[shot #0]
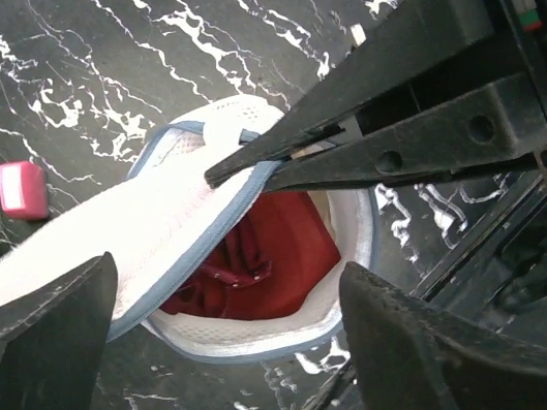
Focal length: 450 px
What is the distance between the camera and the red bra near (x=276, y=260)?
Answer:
The z-distance from the camera to the red bra near (x=276, y=260) is 11.0 inches.
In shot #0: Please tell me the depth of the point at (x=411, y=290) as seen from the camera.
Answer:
The camera sees the point at (x=411, y=290) at a depth of 16.1 inches.
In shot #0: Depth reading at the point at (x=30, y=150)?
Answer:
From the lens, the point at (x=30, y=150) is about 13.9 inches away.
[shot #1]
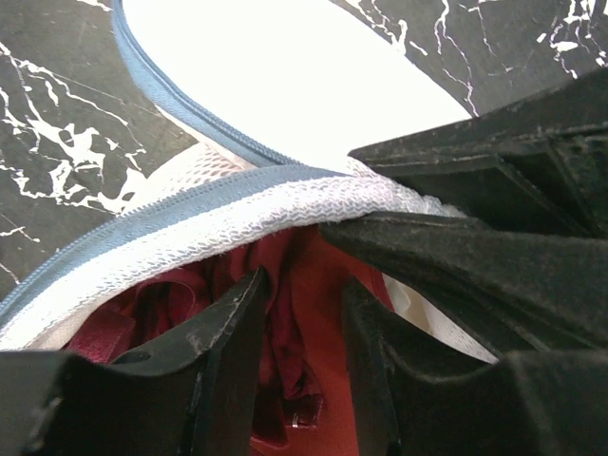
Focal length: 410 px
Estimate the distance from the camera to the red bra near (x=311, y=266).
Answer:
The distance between the lens and the red bra near (x=311, y=266) is 6.2 inches.
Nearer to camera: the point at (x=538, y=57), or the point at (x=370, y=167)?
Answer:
Measured from the camera, the closer of the point at (x=538, y=57) and the point at (x=370, y=167) is the point at (x=370, y=167).
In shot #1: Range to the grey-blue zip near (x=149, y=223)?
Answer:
Looking through the camera, the grey-blue zip near (x=149, y=223) is about 3.3 inches away.
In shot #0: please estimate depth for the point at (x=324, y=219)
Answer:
The point at (x=324, y=219) is at a depth of 10.5 inches.
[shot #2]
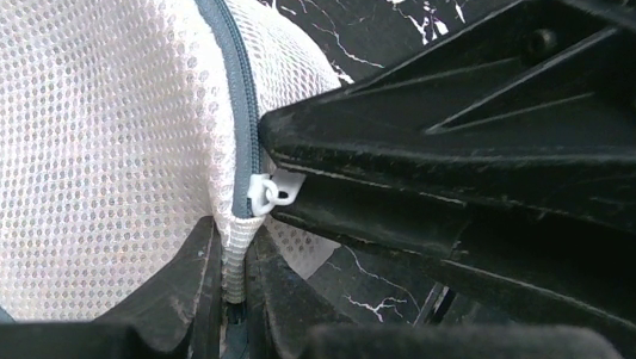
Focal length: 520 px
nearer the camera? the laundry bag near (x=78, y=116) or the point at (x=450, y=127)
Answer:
Checking the laundry bag near (x=78, y=116) against the point at (x=450, y=127), the one with less depth is the point at (x=450, y=127).
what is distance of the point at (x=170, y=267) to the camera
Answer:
The image puts the point at (x=170, y=267) at a depth of 4.0 inches.
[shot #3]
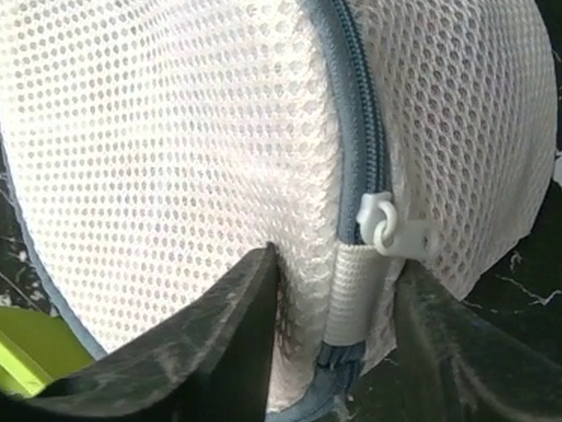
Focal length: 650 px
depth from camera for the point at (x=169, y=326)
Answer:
The range from the camera to the point at (x=169, y=326) is 4.1 inches.
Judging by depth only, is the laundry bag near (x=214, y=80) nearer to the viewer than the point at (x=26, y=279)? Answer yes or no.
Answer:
yes
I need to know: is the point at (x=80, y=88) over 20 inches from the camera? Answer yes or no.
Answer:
no
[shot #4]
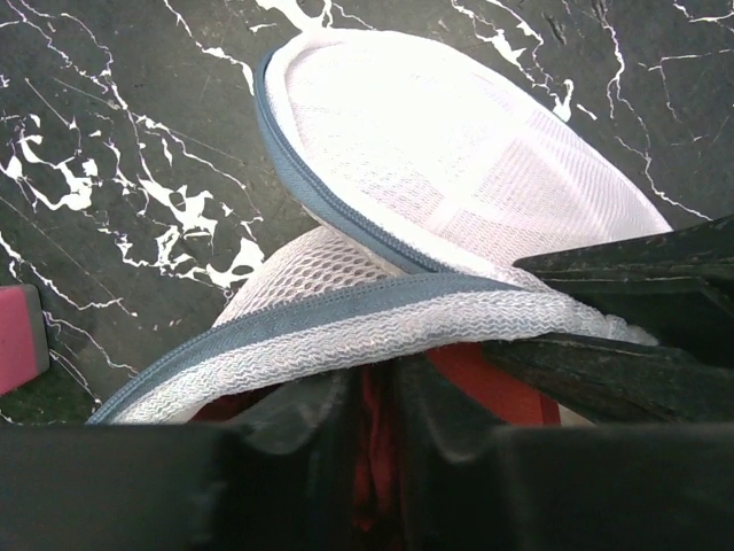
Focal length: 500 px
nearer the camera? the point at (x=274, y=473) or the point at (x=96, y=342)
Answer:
Between the point at (x=274, y=473) and the point at (x=96, y=342), the one closer to the camera is the point at (x=274, y=473).
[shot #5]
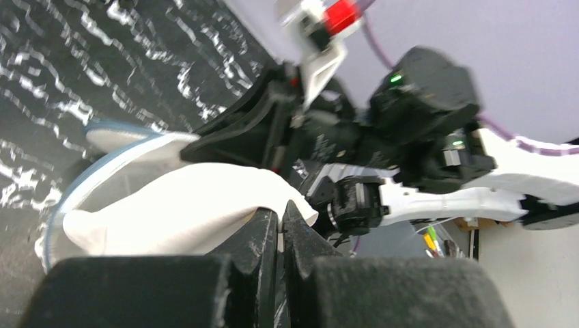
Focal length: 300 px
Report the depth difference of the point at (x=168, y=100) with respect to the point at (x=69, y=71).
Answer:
The point at (x=168, y=100) is farther from the camera than the point at (x=69, y=71) by 2.9 inches.
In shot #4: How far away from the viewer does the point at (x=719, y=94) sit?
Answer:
The camera is separated from the point at (x=719, y=94) by 8.9 inches.
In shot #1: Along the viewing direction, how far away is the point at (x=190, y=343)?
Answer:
The camera's distance to the point at (x=190, y=343) comes out to 3.3 inches.
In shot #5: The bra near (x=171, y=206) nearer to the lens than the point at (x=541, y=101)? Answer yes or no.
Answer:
yes
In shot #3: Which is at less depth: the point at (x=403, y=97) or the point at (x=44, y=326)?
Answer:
From the camera's viewpoint, the closer of the point at (x=403, y=97) and the point at (x=44, y=326) is the point at (x=403, y=97).
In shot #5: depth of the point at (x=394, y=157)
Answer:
The estimated depth of the point at (x=394, y=157) from the camera is 10.9 inches.
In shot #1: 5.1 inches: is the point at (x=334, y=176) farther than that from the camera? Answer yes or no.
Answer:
no
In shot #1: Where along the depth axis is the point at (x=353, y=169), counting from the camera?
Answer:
The depth of the point at (x=353, y=169) is 3.8 inches.
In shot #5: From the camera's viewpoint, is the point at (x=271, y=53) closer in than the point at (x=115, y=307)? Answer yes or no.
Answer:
no
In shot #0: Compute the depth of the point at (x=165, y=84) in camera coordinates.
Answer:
The camera's distance to the point at (x=165, y=84) comes out to 15.0 inches.
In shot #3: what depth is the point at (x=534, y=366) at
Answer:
The camera is separated from the point at (x=534, y=366) by 3.2 inches.
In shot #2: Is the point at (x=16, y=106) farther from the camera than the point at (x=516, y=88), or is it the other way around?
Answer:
Of the point at (x=16, y=106) and the point at (x=516, y=88), the more remote from the camera is the point at (x=16, y=106).
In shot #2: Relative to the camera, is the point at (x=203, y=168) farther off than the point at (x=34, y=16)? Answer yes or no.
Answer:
no
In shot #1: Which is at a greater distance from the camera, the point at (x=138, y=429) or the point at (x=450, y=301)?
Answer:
Of the point at (x=138, y=429) and the point at (x=450, y=301), the more distant from the viewpoint is the point at (x=450, y=301).
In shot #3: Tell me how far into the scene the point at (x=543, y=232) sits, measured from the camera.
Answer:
The distance from the camera to the point at (x=543, y=232) is 9.1 inches.
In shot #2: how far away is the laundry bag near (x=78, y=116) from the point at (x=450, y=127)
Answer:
Straight-line distance, the point at (x=450, y=127) to the laundry bag near (x=78, y=116): 4.7 inches.
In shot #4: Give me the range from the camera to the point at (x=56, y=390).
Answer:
The depth of the point at (x=56, y=390) is 9.5 inches.
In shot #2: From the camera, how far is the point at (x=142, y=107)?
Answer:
The camera sees the point at (x=142, y=107) at a depth of 5.8 inches.
